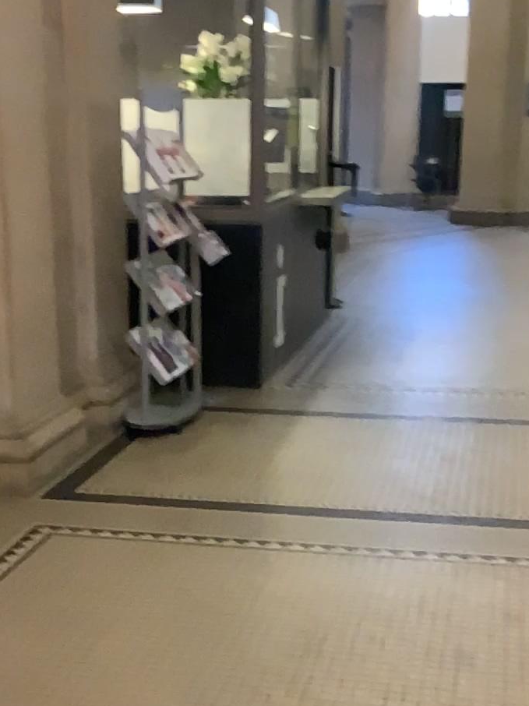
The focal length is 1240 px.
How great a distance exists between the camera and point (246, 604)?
3.88m

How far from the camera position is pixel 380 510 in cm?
480

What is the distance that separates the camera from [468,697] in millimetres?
3234

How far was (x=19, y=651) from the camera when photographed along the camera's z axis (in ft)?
11.5

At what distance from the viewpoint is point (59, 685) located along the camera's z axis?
3.27 metres

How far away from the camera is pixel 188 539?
4.50 m
